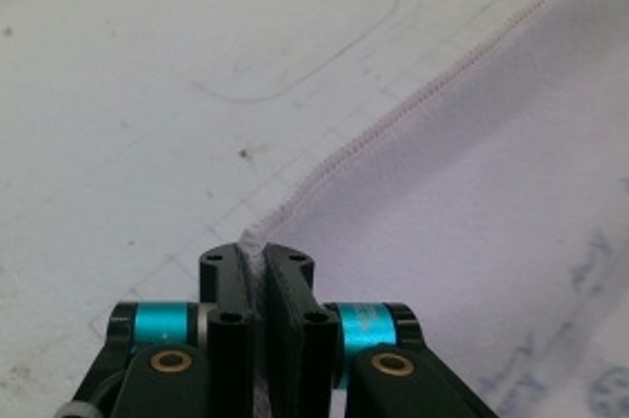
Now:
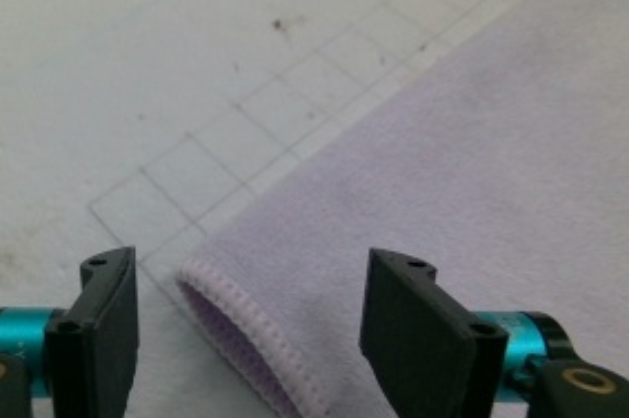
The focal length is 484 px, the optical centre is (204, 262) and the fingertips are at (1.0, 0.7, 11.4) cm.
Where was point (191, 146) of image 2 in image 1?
[173, 267]
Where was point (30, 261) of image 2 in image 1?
[43, 374]
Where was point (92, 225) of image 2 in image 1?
[92, 341]
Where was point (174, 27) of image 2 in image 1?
[158, 160]
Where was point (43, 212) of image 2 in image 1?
[52, 330]
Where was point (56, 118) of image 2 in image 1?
[62, 247]
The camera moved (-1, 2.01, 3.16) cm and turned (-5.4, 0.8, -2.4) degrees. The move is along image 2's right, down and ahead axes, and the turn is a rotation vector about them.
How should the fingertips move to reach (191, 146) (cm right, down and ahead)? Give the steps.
Same point in image 1: (173, 267)
Lens distortion: small
Without the rotation = (173, 267) rotated by (5.4, -0.8, 2.4) degrees = (167, 220)
Parallax in y = 220 − 146 = 74 px
Pixels from centre = 220 − 262 = -42 px
Depth = (focal length × move down − pixels from centre × move ahead) ÷ parallax = (484 × 2.01 − (-42) × 3.16) ÷ 74 = (972.84 − (-132.72)) ÷ 74 = 1105.56 ÷ 74 = 14.9 cm
Right of the camera = (x − centre x) × depth ÷ focal length = (191 − 204) × 14.9 ÷ 484 = -0.4 cm
Down from the camera = (y − centre y) × depth ÷ focal length = (146 − 262) × 14.9 ÷ 484 = -3.6 cm
From the fingertips = (right, down, depth) − fingertips = (-0.4, -3.6, 14.9) − (1.0, 0.7, 11.4) = (-1.4, -4.3, 3.5) cm
Between the fingers? no
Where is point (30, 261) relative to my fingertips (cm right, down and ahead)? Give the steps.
Same point in image 1: (43, 374)
Lens distortion: small
Without the rotation = (43, 374) rotated by (5.4, -0.8, 2.4) degrees = (35, 320)
Parallax in y = 320 − 261 = 59 px
Pixels from centre = 320 − 262 = 58 px
Depth = (focal length × move down − pixels from centre × move ahead) ÷ parallax = (484 × 2.01 − 58 × 3.16) ÷ 59 = (972.84 − 183.28) ÷ 59 = 789.56 ÷ 59 = 13.4 cm
Right of the camera = (x − centre x) × depth ÷ focal length = (30 − 204) × 13.4 ÷ 484 = -4.8 cm
Down from the camera = (y − centre y) × depth ÷ focal length = (261 − 262) × 13.4 ÷ 484 = 0.0 cm
From the fingertips = (right, down, depth) − fingertips = (-4.8, 0.0, 13.4) − (1.0, 0.7, 11.4) = (-5.8, -0.7, 2.0) cm
Between the fingers? no
